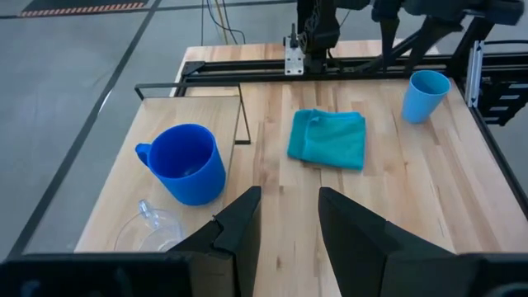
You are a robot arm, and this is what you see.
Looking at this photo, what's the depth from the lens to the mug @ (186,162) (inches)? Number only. 15.5
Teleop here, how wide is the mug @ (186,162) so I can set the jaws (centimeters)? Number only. 7.8
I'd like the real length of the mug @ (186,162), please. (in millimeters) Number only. 116
